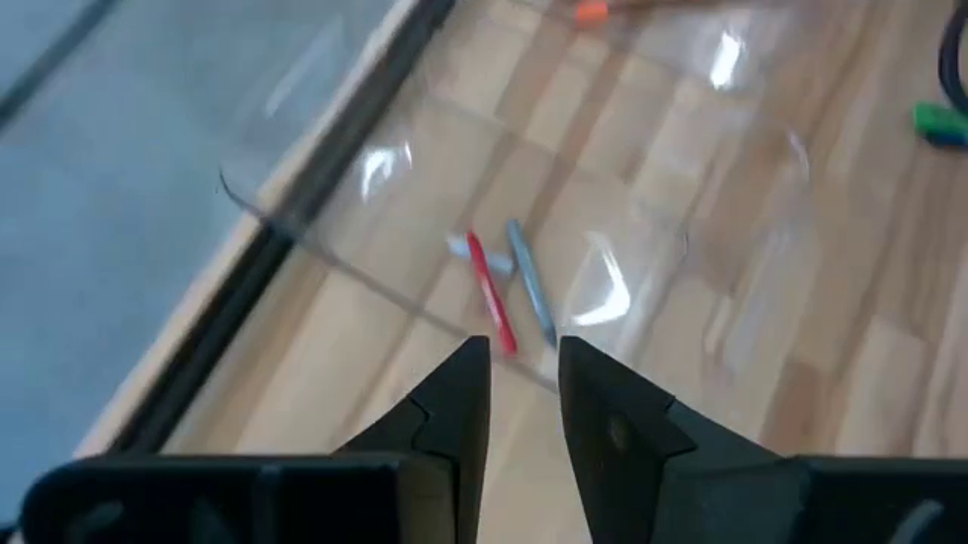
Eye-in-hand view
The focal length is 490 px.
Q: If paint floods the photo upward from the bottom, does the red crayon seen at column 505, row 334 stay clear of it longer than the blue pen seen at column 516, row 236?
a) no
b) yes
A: a)
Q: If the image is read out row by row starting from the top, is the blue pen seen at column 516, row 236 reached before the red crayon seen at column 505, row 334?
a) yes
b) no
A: a)
